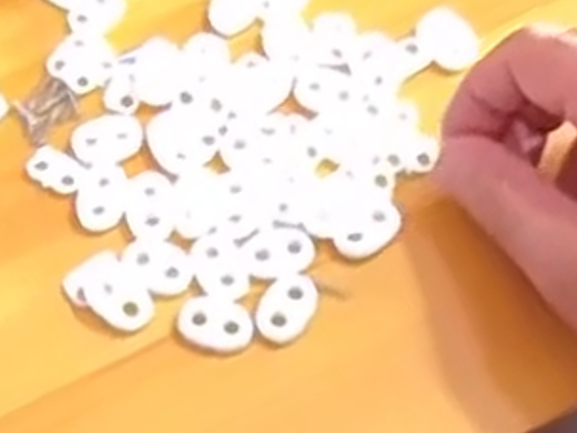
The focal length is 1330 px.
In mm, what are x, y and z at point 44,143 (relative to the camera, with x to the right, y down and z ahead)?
(-80, -24, 431)

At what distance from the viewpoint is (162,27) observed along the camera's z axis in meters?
0.450

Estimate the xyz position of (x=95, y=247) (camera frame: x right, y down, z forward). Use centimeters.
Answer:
(-6.1, 1.0, 41.7)

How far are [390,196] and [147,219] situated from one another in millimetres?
77

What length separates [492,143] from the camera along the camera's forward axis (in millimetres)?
403

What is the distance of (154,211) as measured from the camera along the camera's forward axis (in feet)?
1.379

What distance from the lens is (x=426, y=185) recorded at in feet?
1.401

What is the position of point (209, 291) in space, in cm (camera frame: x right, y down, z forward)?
(-2.4, 2.3, 41.0)

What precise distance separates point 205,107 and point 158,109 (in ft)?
0.052

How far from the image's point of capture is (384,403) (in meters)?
0.403

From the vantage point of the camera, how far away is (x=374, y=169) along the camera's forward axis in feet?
1.421

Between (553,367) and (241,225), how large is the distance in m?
0.104

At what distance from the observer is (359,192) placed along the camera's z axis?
42.7 centimetres

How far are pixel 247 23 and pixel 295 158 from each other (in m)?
0.055

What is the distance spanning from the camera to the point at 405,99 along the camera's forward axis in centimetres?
44.4

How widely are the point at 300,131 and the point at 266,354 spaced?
0.250ft

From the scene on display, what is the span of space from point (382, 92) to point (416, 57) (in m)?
0.018

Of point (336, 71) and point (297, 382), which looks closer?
point (297, 382)

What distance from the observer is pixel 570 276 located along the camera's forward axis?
0.371 m
